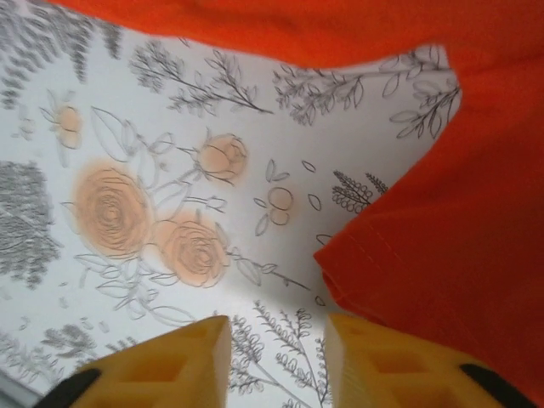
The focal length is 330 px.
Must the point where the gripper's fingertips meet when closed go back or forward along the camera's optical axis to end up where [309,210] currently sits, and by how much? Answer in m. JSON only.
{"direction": "forward", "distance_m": 0.019}

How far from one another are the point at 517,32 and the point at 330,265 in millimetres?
79

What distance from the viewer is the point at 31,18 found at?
137 millimetres

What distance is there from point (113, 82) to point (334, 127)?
8.8 centimetres

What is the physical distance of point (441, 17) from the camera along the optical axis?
90mm

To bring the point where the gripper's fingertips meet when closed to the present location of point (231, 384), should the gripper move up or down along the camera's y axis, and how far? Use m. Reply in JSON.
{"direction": "down", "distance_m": 0.038}

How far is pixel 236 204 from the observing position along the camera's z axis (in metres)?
0.121

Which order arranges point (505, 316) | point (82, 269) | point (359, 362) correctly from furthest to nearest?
point (82, 269), point (505, 316), point (359, 362)

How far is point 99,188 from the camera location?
13.9 cm

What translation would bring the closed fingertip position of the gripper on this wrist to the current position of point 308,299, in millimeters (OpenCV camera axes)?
(11, -2, 25)

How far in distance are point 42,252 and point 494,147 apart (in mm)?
187

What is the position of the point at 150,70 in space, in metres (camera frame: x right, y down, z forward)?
(-0.046, -0.050, 0.123)

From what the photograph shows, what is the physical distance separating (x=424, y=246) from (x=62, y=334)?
0.552 feet

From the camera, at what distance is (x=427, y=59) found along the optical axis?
3.74 inches

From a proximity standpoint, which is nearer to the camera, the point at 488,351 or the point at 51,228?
the point at 488,351

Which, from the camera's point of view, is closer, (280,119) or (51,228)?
(280,119)

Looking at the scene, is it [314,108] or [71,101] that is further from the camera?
[71,101]

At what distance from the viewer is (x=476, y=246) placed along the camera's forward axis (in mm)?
93

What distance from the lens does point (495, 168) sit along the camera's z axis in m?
0.090

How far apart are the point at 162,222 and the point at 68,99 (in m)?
0.066

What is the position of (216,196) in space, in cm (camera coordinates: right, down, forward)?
(-2.1, -0.3, 12.3)

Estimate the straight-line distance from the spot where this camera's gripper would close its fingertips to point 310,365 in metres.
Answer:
0.039

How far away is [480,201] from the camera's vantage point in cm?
9.2

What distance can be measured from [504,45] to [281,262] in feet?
0.299

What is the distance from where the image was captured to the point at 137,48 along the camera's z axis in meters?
0.123

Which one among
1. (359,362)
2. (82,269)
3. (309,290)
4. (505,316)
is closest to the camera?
(359,362)

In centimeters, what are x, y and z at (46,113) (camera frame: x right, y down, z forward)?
(-9.9, -3.9, 14.2)
